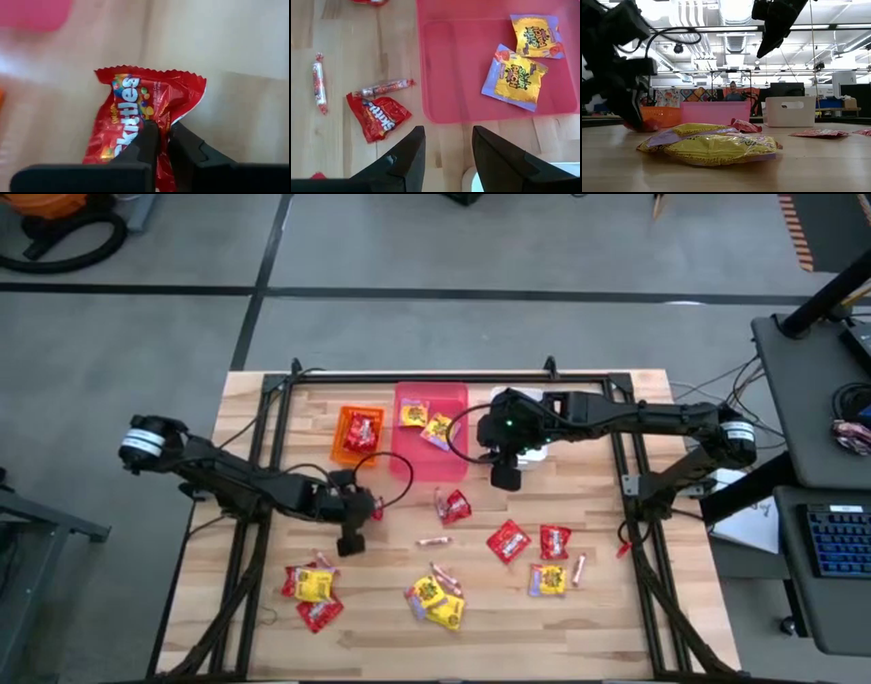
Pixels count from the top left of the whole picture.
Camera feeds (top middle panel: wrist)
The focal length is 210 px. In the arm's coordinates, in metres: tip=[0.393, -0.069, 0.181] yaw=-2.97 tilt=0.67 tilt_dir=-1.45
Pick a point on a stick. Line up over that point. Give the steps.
Stick: at (383, 87)
Going straight down, the gripper lands at: (436, 155)
Gap right in the image ≈ -0.077 m
Gap up in the image ≈ 0.091 m
Image right, in the arm's axes = (cos(yaw), sin(yaw)) = (cos(-2.97), sin(-2.97)) = (-0.985, -0.171)
Image up, in the arm's axes = (-sin(yaw), cos(yaw)) = (0.171, -0.985)
Move = gap right × image right + gap up × image up = -0.077 × (-0.985, -0.171) + 0.091 × (0.171, -0.985) = (0.091, -0.076) m
Goal = tip + move = (0.393, -0.069) + (0.091, -0.076) = (0.484, -0.145) m
Length of the move = √(0.091² + (-0.076)²) = 0.119 m
Lined up before moving (within 0.02 m)? 0.119 ≥ 0.02, so no
